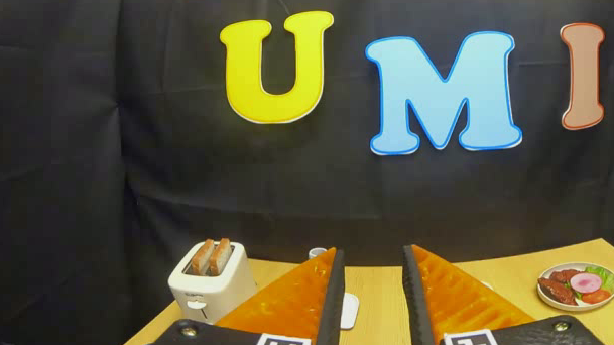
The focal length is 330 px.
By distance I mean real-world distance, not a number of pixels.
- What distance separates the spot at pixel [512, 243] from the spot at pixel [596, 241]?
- 22.6 centimeters
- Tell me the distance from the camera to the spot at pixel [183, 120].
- 60.6 centimeters
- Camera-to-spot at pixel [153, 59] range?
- 59.6 centimeters
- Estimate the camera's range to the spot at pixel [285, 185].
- 57.8 centimeters
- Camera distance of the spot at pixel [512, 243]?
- 49.9 centimeters
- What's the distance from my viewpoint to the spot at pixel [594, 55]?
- 36.1 centimeters
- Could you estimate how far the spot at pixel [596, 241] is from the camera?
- 46.9 centimeters
